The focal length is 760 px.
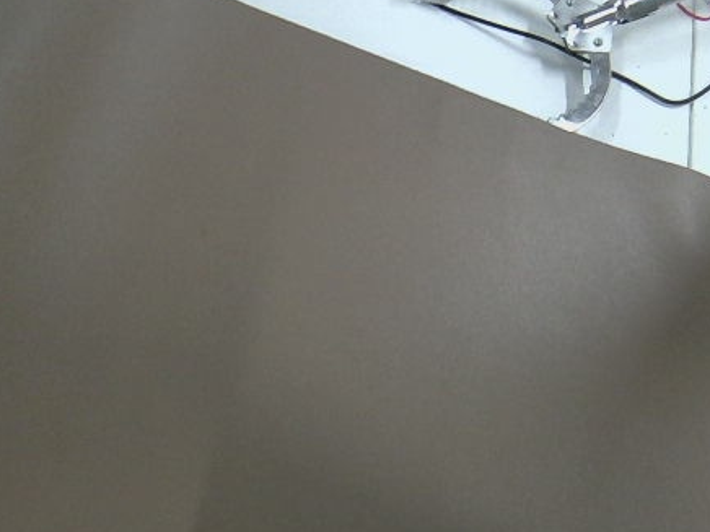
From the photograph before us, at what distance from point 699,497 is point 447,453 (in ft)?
0.361

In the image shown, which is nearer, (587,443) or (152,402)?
(152,402)

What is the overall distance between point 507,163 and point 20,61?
8.26 inches

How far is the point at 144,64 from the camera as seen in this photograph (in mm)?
322

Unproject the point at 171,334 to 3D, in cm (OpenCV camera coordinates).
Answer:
(-6.6, 2.5, 27.6)

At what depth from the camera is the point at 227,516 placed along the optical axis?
0.254 metres

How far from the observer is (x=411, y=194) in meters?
0.329

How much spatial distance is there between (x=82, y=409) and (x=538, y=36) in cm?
41.4

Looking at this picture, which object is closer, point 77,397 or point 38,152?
point 77,397

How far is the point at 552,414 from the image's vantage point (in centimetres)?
30.1

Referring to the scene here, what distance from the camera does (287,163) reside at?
0.320 m

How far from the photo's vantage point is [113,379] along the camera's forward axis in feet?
0.866

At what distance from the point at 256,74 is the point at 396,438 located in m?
0.168

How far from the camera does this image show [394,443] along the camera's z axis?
27.9 centimetres

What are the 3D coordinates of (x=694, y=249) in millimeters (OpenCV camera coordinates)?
(161, -8, 356)

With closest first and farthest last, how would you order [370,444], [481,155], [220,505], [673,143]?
[220,505] < [370,444] < [481,155] < [673,143]

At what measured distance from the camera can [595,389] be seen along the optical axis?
310 millimetres

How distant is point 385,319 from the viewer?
0.986 ft

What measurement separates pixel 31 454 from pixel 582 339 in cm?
21.6

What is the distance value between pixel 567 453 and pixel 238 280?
5.74 inches

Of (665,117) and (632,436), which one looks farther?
(665,117)

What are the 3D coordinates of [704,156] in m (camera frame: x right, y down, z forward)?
(0.251, -0.079, 0.540)

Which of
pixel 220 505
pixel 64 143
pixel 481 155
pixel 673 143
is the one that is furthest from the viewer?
pixel 673 143
